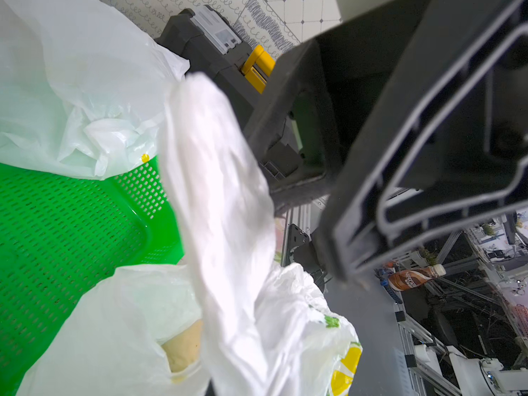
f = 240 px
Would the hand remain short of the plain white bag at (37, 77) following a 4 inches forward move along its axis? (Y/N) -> Y
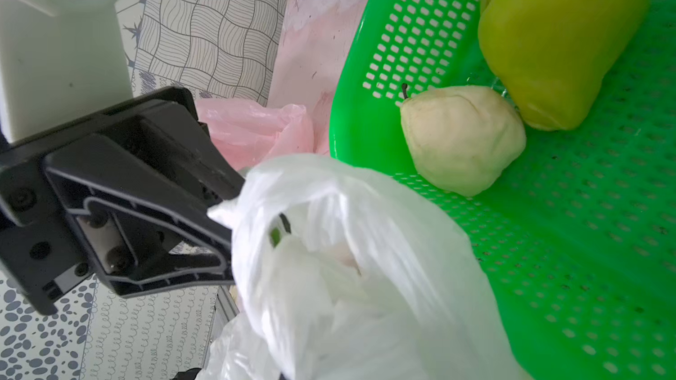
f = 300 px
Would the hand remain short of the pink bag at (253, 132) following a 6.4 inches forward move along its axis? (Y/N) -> Y
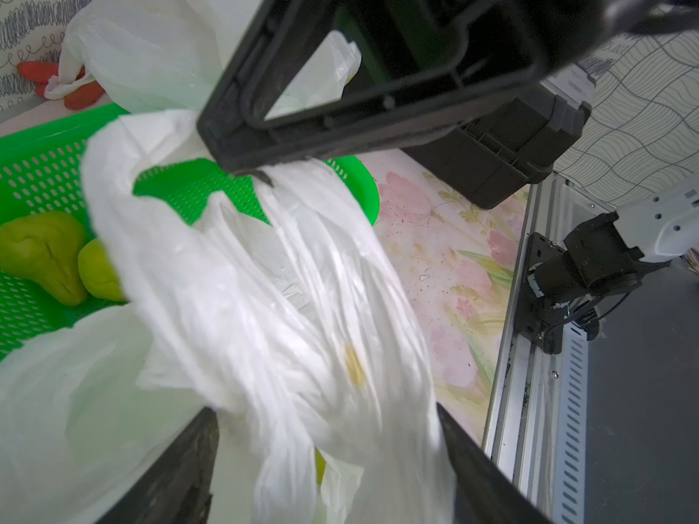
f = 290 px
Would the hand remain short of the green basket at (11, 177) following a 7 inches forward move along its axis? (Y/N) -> Y
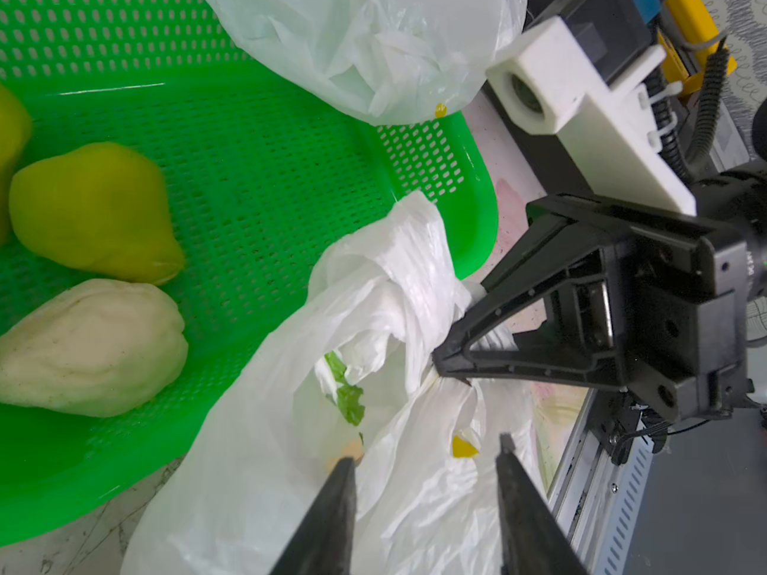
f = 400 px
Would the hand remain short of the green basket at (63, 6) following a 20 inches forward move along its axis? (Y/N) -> N
